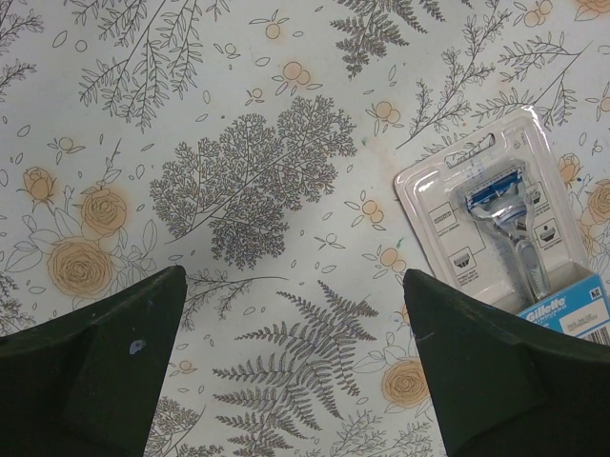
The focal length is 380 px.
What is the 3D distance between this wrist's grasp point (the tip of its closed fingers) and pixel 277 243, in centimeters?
9.3

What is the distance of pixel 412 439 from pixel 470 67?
26.7 cm

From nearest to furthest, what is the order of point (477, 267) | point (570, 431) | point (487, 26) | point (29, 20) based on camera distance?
point (570, 431)
point (29, 20)
point (487, 26)
point (477, 267)

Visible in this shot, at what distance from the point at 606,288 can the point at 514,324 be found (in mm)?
252

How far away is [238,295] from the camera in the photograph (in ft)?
0.81

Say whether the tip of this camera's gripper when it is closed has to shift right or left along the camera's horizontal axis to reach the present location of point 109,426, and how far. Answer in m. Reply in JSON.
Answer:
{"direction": "left", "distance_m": 0.045}

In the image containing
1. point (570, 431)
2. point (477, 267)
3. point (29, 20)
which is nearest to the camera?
point (570, 431)

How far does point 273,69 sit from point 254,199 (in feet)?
0.26

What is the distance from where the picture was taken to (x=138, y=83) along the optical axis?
0.699 ft

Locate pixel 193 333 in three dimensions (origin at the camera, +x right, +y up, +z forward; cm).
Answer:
(-7.0, -6.8, 24.9)

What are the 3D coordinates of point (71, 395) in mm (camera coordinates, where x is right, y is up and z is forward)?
(-46, -33, 75)

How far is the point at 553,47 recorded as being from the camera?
9.04 inches

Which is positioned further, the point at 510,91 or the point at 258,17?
the point at 510,91

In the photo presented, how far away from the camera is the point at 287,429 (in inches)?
10.72

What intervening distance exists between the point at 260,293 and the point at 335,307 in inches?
2.02

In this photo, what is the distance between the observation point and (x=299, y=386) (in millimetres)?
265

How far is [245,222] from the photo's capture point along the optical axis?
236 mm

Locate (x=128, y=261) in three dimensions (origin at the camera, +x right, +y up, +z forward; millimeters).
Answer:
(-107, -19, 235)

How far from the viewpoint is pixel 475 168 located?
24.0 cm

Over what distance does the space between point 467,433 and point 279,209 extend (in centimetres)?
16.5

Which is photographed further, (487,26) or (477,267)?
(477,267)

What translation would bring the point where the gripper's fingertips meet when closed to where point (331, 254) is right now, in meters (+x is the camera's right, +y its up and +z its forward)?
(0.023, 0.003, 0.097)

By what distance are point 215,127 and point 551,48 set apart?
0.21 metres

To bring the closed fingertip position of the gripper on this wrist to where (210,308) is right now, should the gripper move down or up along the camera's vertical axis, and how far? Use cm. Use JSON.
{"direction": "down", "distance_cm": 3.3}

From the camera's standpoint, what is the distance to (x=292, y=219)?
23.8cm

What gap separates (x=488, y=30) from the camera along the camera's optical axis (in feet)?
0.73

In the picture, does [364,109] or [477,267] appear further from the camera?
[477,267]
